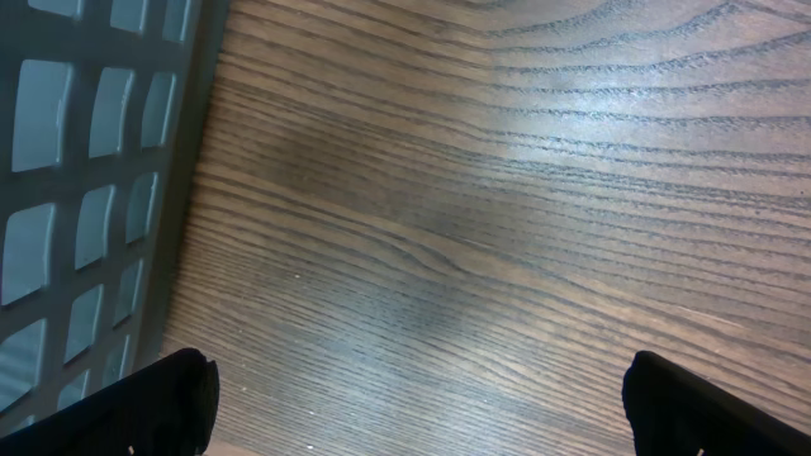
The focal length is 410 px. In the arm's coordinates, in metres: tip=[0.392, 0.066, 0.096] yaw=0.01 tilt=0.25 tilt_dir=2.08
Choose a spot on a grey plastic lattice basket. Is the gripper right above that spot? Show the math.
Grey plastic lattice basket: pixel (108, 61)
Where the gripper would land: (431, 248)
Offset right in the picture: about -0.081 m
Offset up in the picture: about 0.072 m
Picture right, in the arm's axes = (cos(yaw), sin(yaw)) = (cos(0.01), sin(0.01)) = (1.000, 0.010)
Picture up, in the arm's axes = (-sin(yaw), cos(yaw)) = (-0.010, 1.000)
Move = offset right * picture right + offset up * picture up = -0.081 * (1.000, 0.010) + 0.072 * (-0.010, 1.000) = (-0.082, 0.071) m
Goal = tip + move = (0.392, 0.066) + (-0.082, 0.071) = (0.310, 0.137) m
Length of the move = sqrt((-0.082)^2 + 0.071^2) = 0.108 m
Lined up (within 0.02 m)? 0.108 >= 0.02, so no
